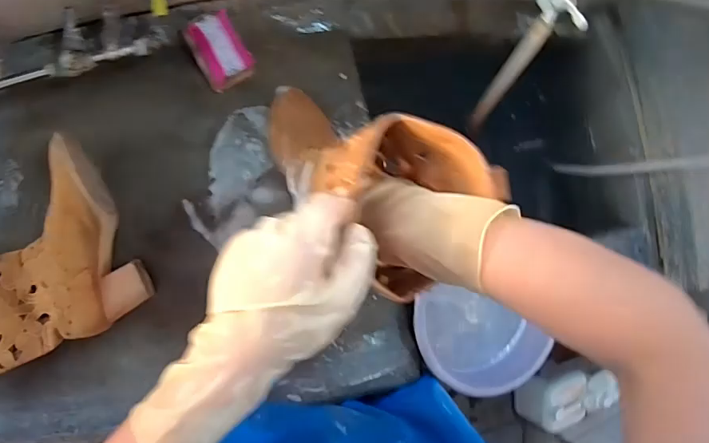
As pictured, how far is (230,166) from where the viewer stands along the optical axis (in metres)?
0.65

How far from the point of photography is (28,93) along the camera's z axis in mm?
595

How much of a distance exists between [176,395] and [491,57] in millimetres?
995

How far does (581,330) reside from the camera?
0.26 metres

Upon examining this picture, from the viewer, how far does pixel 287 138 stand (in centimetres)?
62.6

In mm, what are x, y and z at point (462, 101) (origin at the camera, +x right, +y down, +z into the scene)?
(287, -309, 1235)

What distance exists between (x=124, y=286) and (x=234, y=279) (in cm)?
34.5

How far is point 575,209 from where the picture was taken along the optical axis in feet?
3.69

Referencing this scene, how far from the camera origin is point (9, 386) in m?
0.54

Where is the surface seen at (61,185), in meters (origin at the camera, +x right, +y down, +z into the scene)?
(-0.352, -0.046, 0.518)

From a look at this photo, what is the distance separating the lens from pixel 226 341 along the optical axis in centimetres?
27.5

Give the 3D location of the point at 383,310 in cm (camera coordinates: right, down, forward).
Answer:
(4.3, 12.7, 70.1)

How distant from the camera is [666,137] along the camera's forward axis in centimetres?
90.3

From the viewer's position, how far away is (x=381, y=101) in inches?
56.79

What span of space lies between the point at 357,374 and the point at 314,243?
45.2cm
